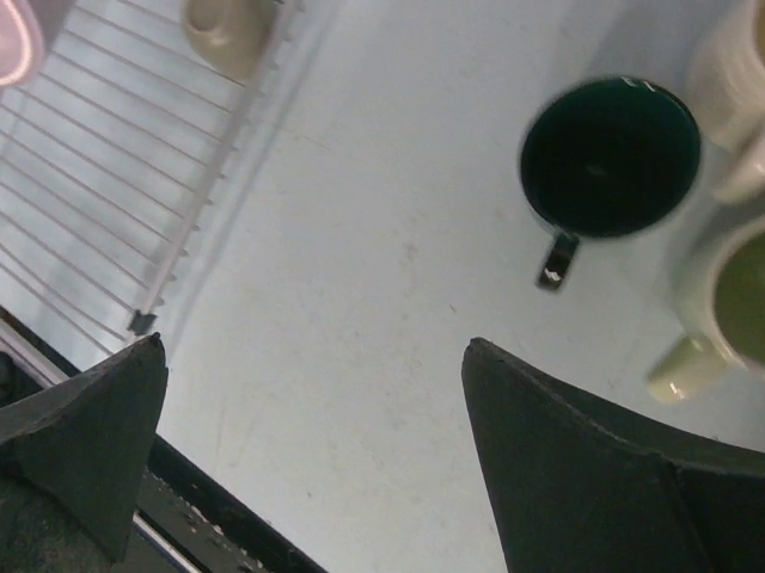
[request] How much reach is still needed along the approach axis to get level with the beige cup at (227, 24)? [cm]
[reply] 28.4 cm more.
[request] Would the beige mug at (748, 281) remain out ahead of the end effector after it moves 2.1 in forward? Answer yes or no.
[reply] Yes.
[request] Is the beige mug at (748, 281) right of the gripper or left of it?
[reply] Right, judging by the image.
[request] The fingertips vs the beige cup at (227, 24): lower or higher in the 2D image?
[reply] In the 2D image, the fingertips appear lower than the beige cup at (227, 24).
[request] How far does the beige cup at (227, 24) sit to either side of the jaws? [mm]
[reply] I'd say 61 mm to the left.
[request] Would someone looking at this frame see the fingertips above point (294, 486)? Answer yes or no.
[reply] Yes.
